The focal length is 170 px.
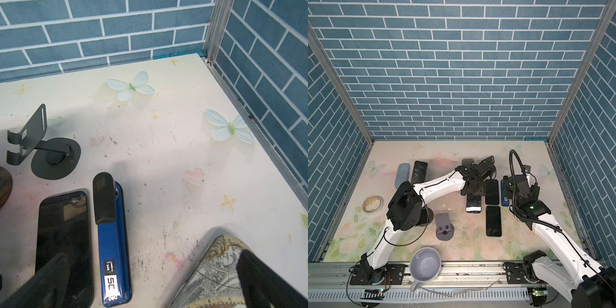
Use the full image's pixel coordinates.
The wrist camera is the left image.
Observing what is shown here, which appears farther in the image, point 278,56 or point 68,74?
point 68,74

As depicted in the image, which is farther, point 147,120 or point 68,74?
point 68,74

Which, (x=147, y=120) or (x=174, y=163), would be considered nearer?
(x=174, y=163)

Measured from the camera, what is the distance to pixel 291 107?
350 mm

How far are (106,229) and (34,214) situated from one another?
0.138 metres

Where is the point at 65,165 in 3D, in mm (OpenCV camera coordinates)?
(-158, 21, 307)

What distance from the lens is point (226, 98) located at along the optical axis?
41.9 cm

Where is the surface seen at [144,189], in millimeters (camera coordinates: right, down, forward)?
(-16, 56, 293)

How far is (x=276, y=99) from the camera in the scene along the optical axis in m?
0.380

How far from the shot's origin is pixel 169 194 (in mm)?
290

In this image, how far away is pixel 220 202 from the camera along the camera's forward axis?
28.9cm

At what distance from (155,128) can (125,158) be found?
0.296 feet

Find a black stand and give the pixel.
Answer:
(43, 149)

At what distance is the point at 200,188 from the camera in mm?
299

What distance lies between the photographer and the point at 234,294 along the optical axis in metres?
0.195

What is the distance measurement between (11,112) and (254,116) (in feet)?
1.853

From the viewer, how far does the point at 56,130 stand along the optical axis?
1.144 ft

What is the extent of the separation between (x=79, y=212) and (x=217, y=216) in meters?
0.215
